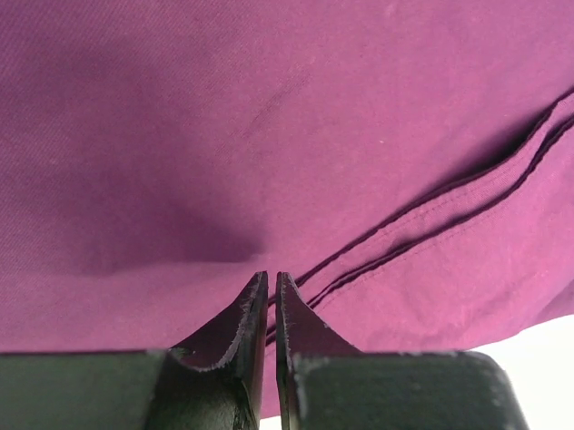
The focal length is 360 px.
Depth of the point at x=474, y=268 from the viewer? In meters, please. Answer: Approximately 0.203 m.
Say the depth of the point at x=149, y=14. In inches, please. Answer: Around 3.4 in.
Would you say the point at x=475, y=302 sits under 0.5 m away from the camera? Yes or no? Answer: yes
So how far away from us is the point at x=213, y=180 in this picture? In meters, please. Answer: It's 0.125 m away.
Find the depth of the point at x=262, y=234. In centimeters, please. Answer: The camera is 15.3 cm from the point at x=262, y=234.
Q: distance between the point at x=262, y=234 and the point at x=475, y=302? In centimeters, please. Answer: roughly 15.7 cm
